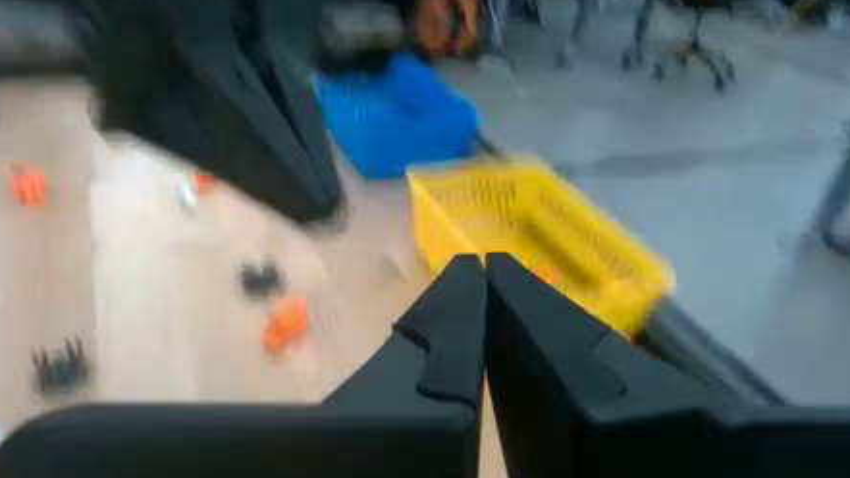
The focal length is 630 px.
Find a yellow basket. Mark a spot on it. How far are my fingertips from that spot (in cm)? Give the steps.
Where the fingertips would meet: pixel (481, 277), depth ~ 10.9 cm
Yellow basket: pixel (494, 207), depth ~ 47.7 cm
Forward = object depth - fingertip depth = 47.7 - 10.9 = 36.8 cm
Right of the fingertips ~ 4.6 cm
Down from the fingertips ~ 0.9 cm
Total distance = sqrt(forward**2 + right**2 + down**2) = sqrt(36.8**2 + 4.6**2 + 0.9**2) = 37.1 cm
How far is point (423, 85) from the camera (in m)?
0.631
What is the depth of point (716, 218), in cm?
240.9
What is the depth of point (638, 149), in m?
2.893
